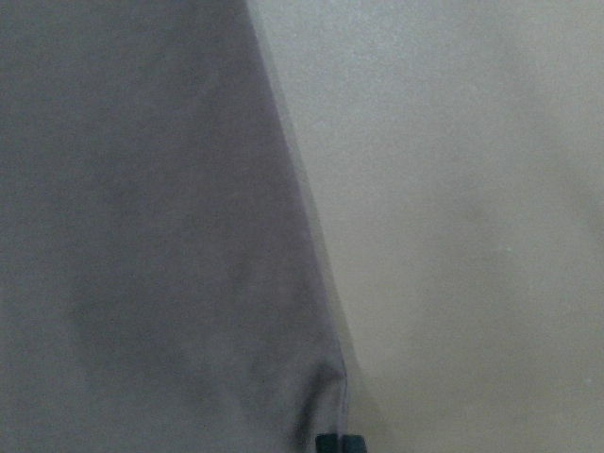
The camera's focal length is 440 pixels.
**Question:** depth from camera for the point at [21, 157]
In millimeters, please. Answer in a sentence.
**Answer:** Along the camera's viewing axis, the point at [21, 157] is 182 millimeters out.

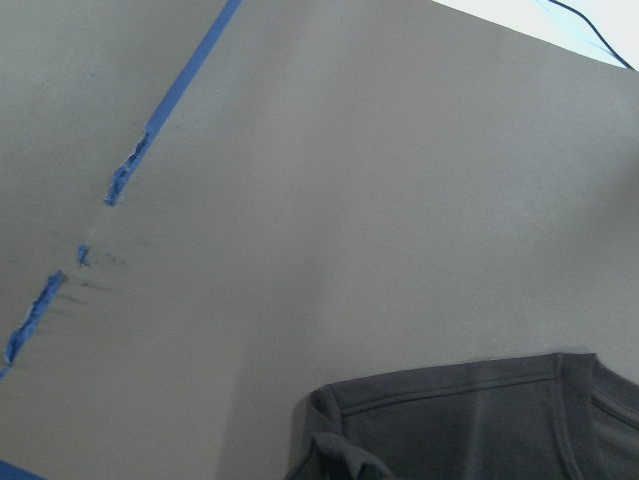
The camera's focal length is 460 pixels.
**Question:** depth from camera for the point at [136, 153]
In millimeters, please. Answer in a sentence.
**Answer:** Along the camera's viewing axis, the point at [136, 153] is 294 millimeters out.

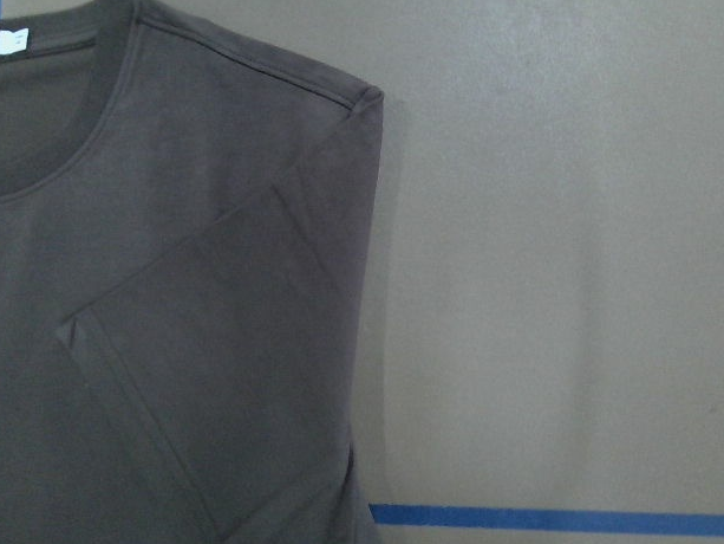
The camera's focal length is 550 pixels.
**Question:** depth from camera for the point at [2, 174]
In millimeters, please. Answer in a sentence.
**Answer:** Along the camera's viewing axis, the point at [2, 174] is 294 millimeters out.

